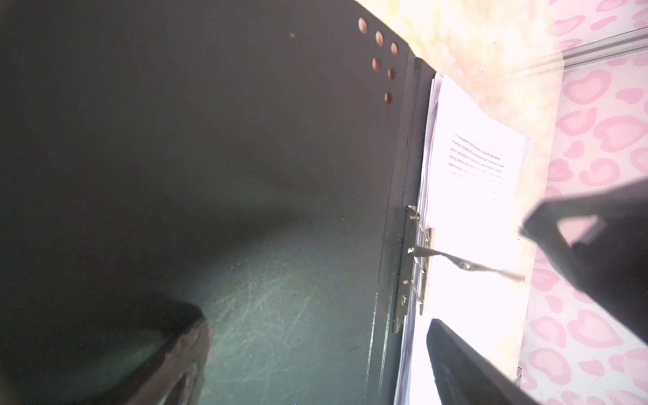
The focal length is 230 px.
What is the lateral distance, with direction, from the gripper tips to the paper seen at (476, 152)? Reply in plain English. Maybe 18.2 cm to the right.
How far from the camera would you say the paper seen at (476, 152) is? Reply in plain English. The depth is 25.5 cm.
